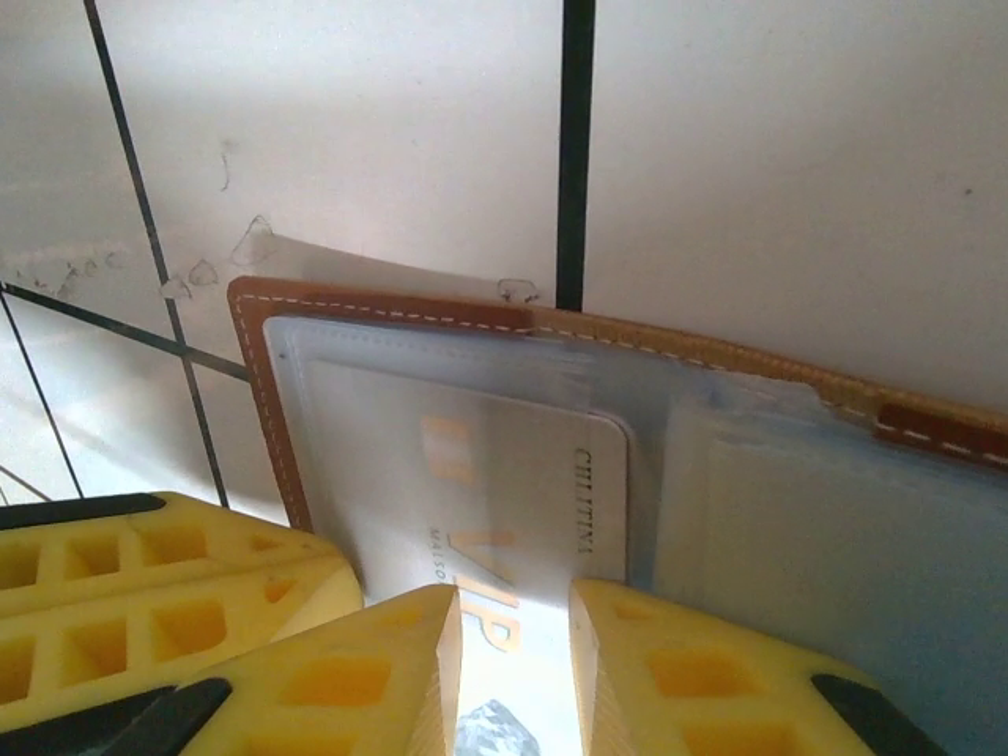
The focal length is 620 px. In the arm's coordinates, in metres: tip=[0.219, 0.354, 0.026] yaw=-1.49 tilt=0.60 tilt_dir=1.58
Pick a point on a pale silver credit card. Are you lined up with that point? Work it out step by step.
Pale silver credit card: pixel (492, 495)
Spot straight below the gripper: (529, 600)
Gap right in the picture ~ -0.006 m
Gap up in the picture ~ 0.019 m
Picture right, in the arm's axes = (cos(yaw), sin(yaw)) = (cos(-1.49), sin(-1.49)) = (0.081, -0.997)
Picture up, in the arm's axes = (-sin(yaw), cos(yaw)) = (0.997, 0.081)
Move = gap right * picture right + gap up * picture up = -0.006 * (0.081, -0.997) + 0.019 * (0.997, 0.081) = (0.018, 0.008) m
Target = tip + move = (0.219, 0.354) + (0.018, 0.008) = (0.237, 0.362) m
Distance to move = sqrt(0.018**2 + 0.008**2) = 0.01970 m
Lined up (within 0.02 m)? 0.01970 < 0.02, so yes
